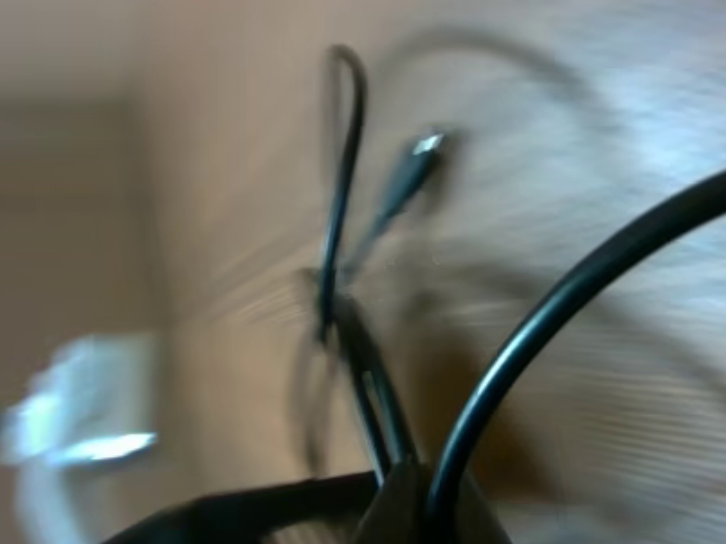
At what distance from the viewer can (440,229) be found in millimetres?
185

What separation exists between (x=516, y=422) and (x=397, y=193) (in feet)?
0.289

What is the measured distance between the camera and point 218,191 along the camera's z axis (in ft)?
1.396

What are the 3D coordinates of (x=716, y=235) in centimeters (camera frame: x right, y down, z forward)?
(6.7, -0.7, 10.3)

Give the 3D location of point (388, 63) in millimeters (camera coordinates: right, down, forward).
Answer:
(9, -70, 198)

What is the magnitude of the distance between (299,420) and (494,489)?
186 mm

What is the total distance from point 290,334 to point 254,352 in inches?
3.29

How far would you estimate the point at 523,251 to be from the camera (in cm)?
15.2

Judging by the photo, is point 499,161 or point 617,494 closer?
point 617,494

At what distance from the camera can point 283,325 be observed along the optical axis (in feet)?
1.129

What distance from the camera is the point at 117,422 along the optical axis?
0.628 feet

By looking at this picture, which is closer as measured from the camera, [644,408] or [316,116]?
[644,408]

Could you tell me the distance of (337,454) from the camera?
299mm

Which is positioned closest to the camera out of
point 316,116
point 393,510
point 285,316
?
point 393,510

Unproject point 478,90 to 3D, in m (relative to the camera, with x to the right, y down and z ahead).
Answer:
(0.032, -0.050, 0.158)

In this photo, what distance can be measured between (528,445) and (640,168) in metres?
0.086

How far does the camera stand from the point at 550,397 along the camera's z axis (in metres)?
0.151

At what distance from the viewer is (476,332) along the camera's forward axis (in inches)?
6.96

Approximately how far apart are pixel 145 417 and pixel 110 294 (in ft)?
1.823

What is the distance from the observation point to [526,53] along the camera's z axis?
140mm

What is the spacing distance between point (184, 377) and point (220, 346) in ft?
0.734

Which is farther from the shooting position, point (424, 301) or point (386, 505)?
point (424, 301)

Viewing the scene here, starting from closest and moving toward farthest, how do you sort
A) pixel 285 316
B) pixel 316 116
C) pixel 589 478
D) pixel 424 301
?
pixel 589 478
pixel 424 301
pixel 316 116
pixel 285 316
